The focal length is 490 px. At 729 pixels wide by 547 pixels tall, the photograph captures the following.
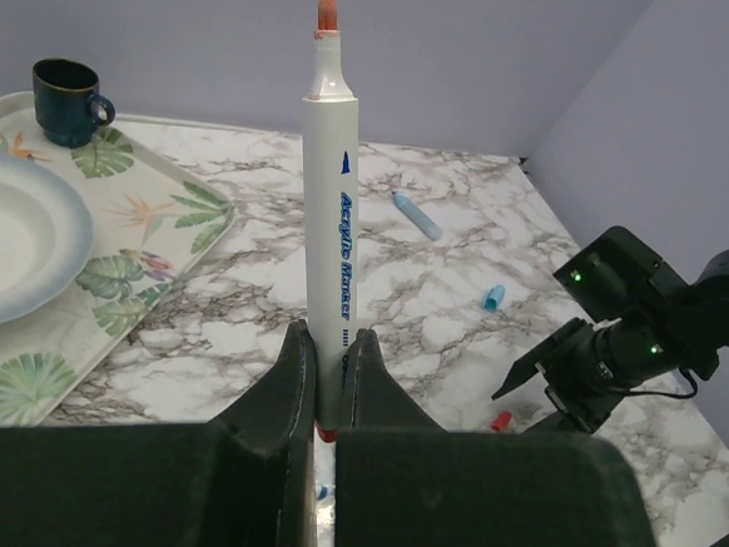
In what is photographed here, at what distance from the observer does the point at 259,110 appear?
734mm

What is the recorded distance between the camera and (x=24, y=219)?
0.47m

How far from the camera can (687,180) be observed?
0.79m

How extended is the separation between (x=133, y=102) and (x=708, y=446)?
92.5 cm

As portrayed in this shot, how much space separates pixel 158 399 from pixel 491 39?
704mm

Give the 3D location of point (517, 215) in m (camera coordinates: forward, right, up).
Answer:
(0.875, 0.273, 0.102)

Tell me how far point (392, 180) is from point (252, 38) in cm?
29.3

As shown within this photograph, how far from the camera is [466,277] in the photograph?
0.71 meters

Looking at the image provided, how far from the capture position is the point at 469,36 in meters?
0.76

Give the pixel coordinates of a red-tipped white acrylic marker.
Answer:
[331,198]

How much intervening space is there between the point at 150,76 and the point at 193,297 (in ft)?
1.05

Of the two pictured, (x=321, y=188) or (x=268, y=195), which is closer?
(x=321, y=188)

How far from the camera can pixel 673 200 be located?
80.5 cm

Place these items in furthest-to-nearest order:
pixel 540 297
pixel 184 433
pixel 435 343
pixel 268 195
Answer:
pixel 540 297 > pixel 268 195 > pixel 435 343 > pixel 184 433

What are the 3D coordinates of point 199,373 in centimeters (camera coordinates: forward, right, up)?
(46.9, -15.9, -9.6)

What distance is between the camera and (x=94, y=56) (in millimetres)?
594

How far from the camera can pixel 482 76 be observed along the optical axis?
2.716 feet

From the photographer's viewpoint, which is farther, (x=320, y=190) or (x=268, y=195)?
(x=268, y=195)
